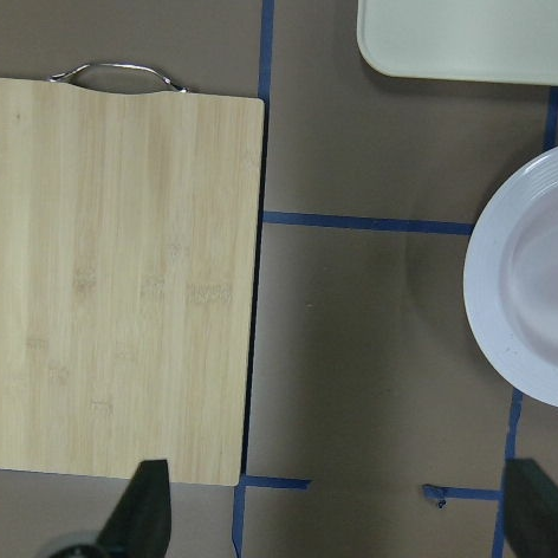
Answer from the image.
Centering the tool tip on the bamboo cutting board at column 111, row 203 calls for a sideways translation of 160mm to the left.
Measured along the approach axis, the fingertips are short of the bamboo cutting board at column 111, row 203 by 298mm.
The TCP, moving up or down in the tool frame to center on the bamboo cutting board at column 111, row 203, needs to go 84mm up.
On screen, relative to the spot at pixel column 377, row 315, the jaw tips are lower.
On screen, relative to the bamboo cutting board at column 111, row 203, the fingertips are lower.
